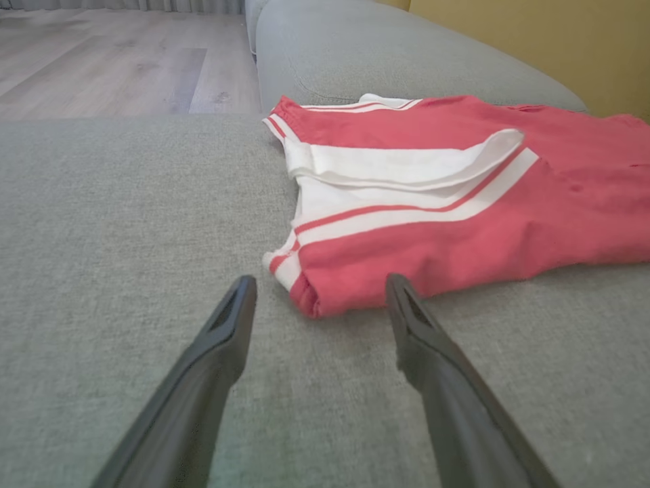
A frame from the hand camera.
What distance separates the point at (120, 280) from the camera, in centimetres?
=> Roughly 12.8 centimetres.
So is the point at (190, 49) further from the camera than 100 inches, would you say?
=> No.
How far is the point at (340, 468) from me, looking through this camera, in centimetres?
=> Roughly 8.9 centimetres.
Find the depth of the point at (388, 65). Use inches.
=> Roughly 20.9 inches.
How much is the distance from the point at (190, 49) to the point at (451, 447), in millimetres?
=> Roughly 2286 millimetres.
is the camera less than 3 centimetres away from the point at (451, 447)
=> No.
